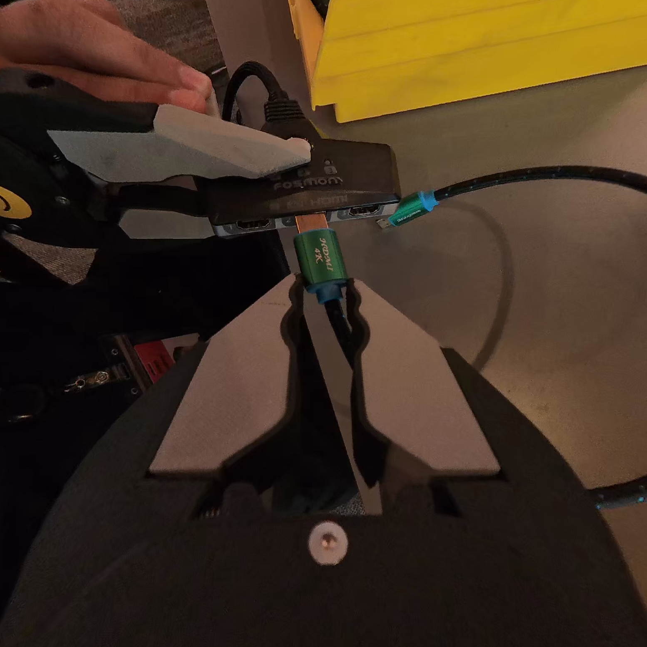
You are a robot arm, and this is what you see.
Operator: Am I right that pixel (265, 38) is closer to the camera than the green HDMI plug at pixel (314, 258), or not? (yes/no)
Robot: No.
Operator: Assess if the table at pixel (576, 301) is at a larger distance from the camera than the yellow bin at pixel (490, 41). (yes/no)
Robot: Yes.
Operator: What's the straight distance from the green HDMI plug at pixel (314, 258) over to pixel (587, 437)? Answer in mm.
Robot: The green HDMI plug at pixel (314, 258) and pixel (587, 437) are 217 millimeters apart.
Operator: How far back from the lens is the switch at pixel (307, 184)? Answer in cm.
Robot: The camera is separated from the switch at pixel (307, 184) by 15.3 centimeters.
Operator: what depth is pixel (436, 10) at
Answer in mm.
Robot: In camera coordinates, pixel (436, 10) has a depth of 169 millimeters.
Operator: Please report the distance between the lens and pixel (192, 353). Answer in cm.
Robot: The camera is separated from pixel (192, 353) by 9.2 centimeters.
